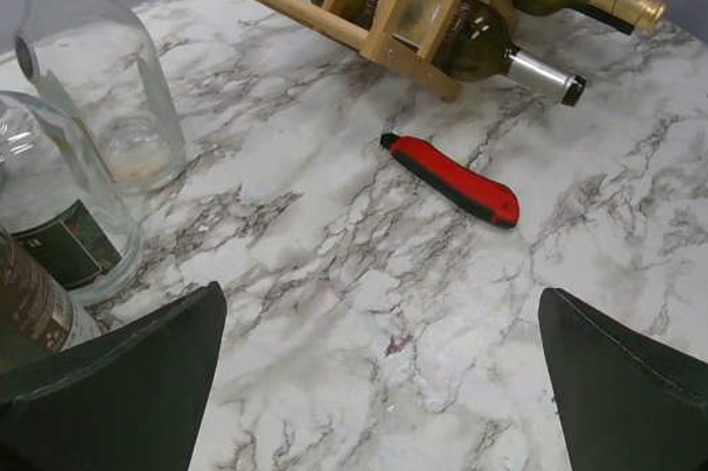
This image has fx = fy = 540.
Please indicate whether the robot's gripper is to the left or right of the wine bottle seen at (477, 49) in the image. Left.
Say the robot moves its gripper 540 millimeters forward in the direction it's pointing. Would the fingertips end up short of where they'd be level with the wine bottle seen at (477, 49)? No.
